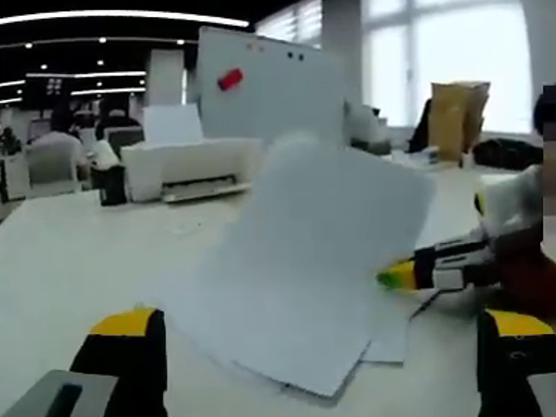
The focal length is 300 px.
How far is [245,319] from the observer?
293mm

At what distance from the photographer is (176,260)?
43.1cm

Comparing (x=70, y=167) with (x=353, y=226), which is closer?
(x=353, y=226)

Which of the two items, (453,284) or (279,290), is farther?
(279,290)

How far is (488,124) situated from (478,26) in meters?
0.884

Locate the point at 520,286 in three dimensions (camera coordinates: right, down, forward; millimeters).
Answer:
(225, 83, 210)

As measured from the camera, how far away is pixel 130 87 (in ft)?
16.687

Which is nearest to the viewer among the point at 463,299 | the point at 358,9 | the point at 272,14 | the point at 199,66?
the point at 463,299

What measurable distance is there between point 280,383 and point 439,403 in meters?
0.121

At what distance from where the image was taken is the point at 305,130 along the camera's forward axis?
148.8 cm

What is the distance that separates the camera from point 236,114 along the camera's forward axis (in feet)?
4.049

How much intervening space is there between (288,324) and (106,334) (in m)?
0.221

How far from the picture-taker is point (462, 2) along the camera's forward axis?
1804 mm

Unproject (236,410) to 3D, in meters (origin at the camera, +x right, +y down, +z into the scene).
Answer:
(-0.034, 0.147, 0.181)

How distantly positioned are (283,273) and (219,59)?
107.4 centimetres

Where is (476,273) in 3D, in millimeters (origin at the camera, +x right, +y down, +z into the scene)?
(179, 65, 228)

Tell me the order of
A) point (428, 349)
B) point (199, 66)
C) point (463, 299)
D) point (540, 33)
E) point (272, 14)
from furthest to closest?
point (272, 14)
point (540, 33)
point (199, 66)
point (463, 299)
point (428, 349)

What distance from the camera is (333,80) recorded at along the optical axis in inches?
60.55

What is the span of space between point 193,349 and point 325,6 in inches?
154.16

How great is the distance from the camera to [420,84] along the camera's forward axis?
2412 millimetres

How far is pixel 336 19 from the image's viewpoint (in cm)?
301.1

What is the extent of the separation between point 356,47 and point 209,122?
97.84 inches

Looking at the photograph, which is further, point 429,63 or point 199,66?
point 429,63
